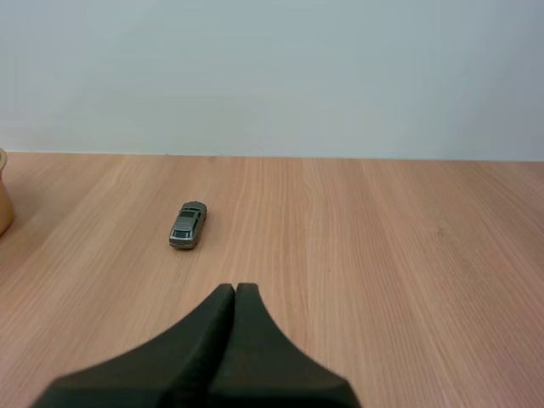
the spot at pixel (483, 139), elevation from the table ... 34 mm
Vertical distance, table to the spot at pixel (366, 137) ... 34 mm
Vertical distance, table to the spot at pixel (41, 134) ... 31 mm
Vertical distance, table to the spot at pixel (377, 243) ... 0 mm
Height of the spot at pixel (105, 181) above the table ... 0 mm
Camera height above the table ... 219 mm
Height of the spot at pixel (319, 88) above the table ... 102 mm
